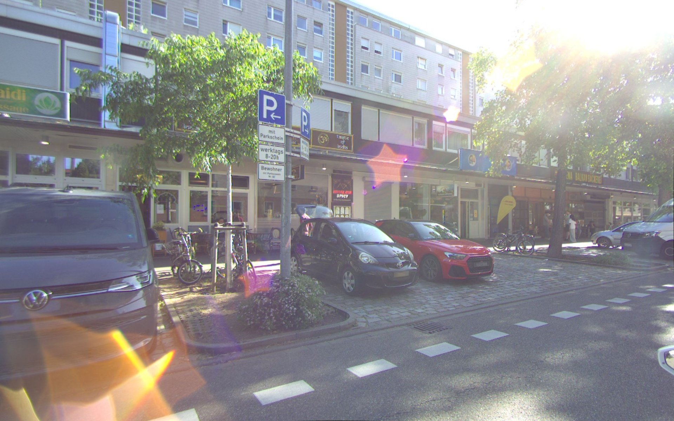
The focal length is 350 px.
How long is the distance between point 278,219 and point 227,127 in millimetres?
7509

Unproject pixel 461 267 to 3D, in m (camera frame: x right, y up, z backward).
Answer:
(2.78, -1.20, -7.86)

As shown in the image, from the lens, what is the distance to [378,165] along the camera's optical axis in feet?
49.1

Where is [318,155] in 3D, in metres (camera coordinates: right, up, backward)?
(-0.80, 2.06, -12.87)

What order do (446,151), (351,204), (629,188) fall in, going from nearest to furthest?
(351,204), (446,151), (629,188)

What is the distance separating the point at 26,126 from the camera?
8.77 meters

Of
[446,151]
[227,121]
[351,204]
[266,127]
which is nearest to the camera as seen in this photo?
[266,127]

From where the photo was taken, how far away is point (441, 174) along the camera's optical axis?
718 inches

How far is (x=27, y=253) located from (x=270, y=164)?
2.67 metres

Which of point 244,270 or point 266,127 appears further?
point 244,270

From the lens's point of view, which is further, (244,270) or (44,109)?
(44,109)

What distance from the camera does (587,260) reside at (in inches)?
455

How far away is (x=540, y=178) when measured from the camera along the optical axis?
24.8 m

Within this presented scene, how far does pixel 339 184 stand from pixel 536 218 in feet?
54.0

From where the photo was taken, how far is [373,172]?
16.8 metres

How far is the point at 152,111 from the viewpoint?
20.4 ft

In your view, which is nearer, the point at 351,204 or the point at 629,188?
the point at 351,204

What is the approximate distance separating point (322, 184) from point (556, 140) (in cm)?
960

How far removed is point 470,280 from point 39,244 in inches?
308

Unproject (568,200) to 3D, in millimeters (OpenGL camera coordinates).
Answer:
(17365, 928, -26227)

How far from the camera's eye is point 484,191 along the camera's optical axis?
21435 millimetres

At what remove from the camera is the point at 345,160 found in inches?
541

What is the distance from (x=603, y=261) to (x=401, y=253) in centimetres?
878
